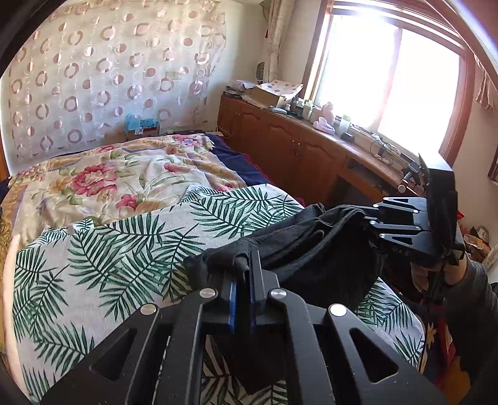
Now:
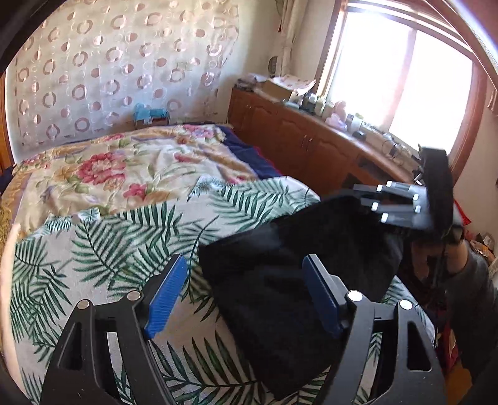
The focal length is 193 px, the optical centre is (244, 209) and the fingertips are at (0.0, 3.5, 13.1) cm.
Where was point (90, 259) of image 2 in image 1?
[83, 265]
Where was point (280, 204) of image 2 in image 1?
[258, 210]
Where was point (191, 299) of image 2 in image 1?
[171, 298]
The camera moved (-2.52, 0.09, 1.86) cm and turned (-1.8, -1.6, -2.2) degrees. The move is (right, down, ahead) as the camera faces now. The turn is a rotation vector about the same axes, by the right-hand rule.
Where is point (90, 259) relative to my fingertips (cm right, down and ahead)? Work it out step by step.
In image 1: (83, 265)
Lens distortion: too large to triangulate
Depth by eye ≈ 15.6 cm
Right of the camera ≈ -17.0 cm
Down from the camera ≈ 5.5 cm
Offset = (right, down, depth) - fingertips = (-17.0, 5.5, 15.6) - (0.0, 3.5, 13.1) = (-17.0, 2.0, 2.5) cm
Between the fingers? no
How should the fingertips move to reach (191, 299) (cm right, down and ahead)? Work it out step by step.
In image 1: (171, 298)
Lens distortion: too large to triangulate
Depth by eye ≈ 16.4 cm
Right of the camera ≈ -5.0 cm
Down from the camera ≈ 8.5 cm
Offset = (right, down, depth) - fingertips = (-5.0, 8.5, 16.4) - (0.0, 3.5, 13.1) = (-5.0, 5.0, 3.3) cm
Between the fingers? no
